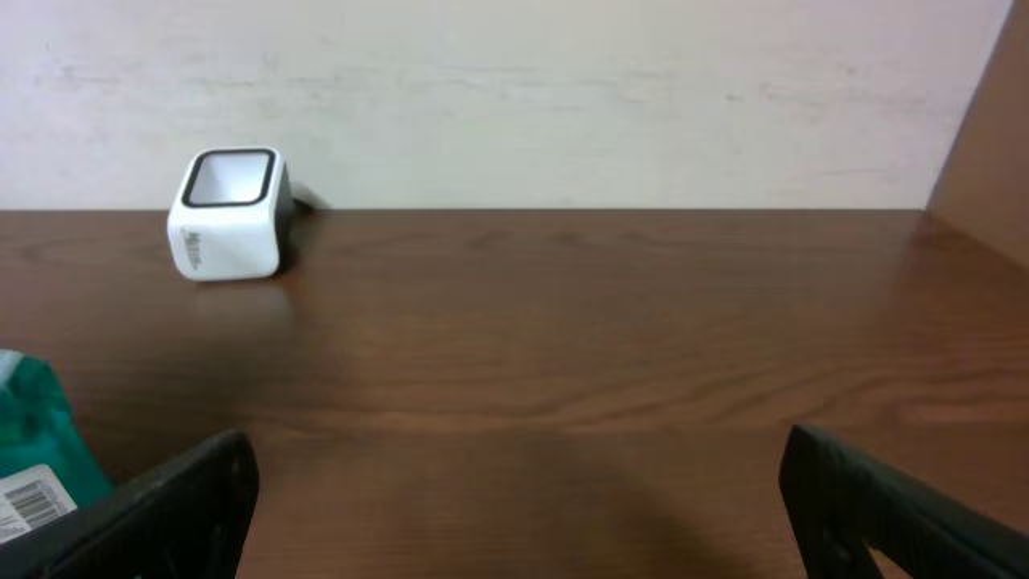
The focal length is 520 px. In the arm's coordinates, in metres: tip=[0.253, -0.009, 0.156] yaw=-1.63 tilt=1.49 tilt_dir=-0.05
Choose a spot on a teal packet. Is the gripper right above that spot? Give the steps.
Teal packet: at (55, 483)
Where the gripper would land: below the picture
Gap right in the picture ≈ -0.164 m
Gap up in the picture ≈ 0.059 m
Picture right, in the arm's axes = (cos(yaw), sin(yaw)) = (cos(-1.63), sin(-1.63)) = (-0.059, -0.998)
Picture up, in the arm's axes = (-sin(yaw), cos(yaw)) = (0.998, -0.059)
Move = gap right * picture right + gap up * picture up = -0.164 * (-0.059, -0.998) + 0.059 * (0.998, -0.059) = (0.069, 0.160) m
Goal = tip + move = (0.253, -0.009) + (0.069, 0.160) = (0.322, 0.151) m
Distance to move = sqrt(0.069^2 + 0.160^2) = 0.174 m
Lined up (within 0.02 m)? 0.174 >= 0.02, so no
